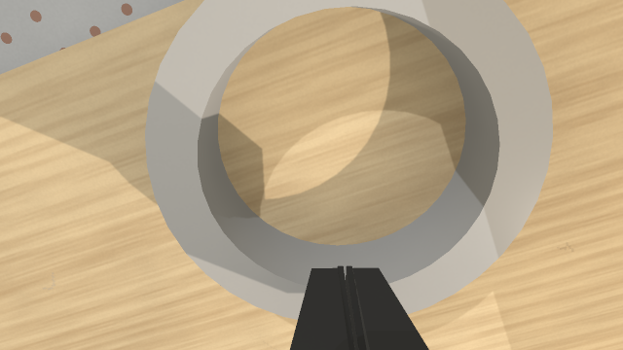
**Question:** lateral offset of the point at (564, 325) from the gripper fingers?
[a] left: 3.4in [b] right: 3.4in
**Answer:** [b]

**Question:** fingertips to the roll of tape at pixel (404, 256) under 0.4in?
[a] Yes [b] No
**Answer:** [b]

**Question:** How far forward, along the gripper's axis, is the point at (564, 325) from the tips of the jaws?
[a] 1.1in [b] 2.3in
**Answer:** [a]

**Question:** how far to the point at (237, 103) from gripper tips in each direction
[a] left: 1.2in, up: 1.8in, forward: 1.2in [b] left: 1.2in, down: 1.8in, forward: 1.2in [c] right: 1.2in, up: 1.8in, forward: 1.2in [d] right: 1.2in, down: 1.8in, forward: 1.2in
**Answer:** [a]

**Question:** For the point at (100, 265), what's the left/right correction for the gripper?
[a] right: 3.3in [b] left: 3.3in
**Answer:** [b]

**Question:** I want to know how far the point at (100, 265) is from the camera.
[a] 5.6in [b] 3.0in
**Answer:** [a]

